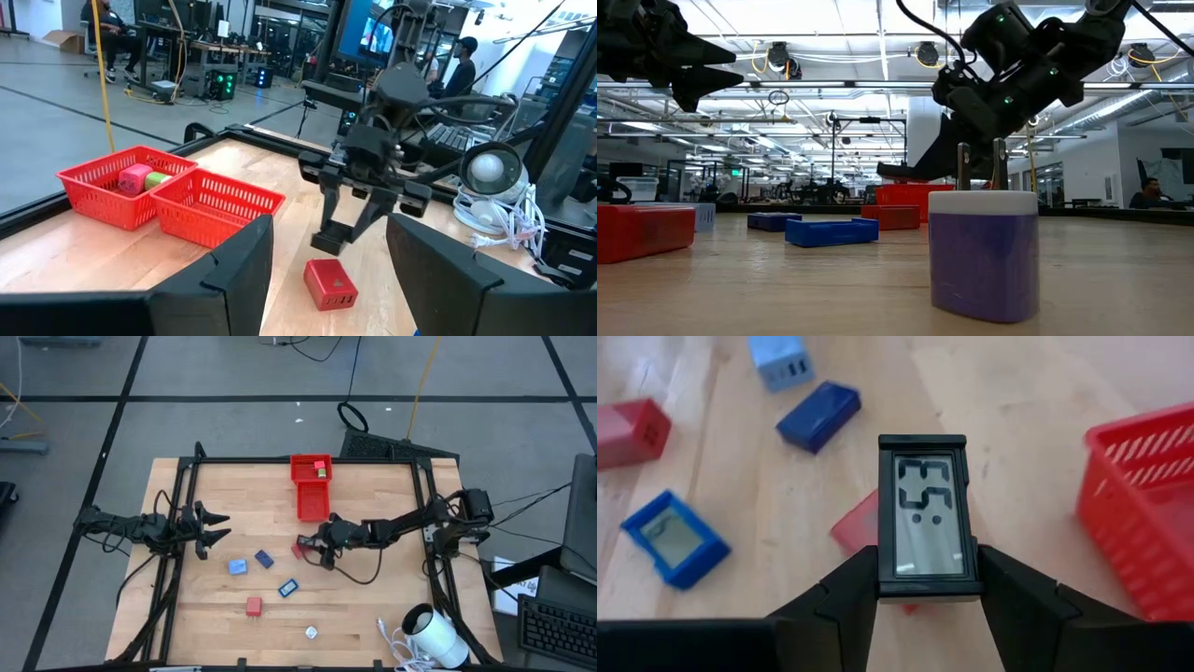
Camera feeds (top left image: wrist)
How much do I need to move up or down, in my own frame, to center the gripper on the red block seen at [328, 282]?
Down: 18.2 centimetres.
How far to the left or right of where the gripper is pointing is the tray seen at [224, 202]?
Left: 13.1 centimetres.
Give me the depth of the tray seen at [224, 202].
Roughly 47.0 centimetres.
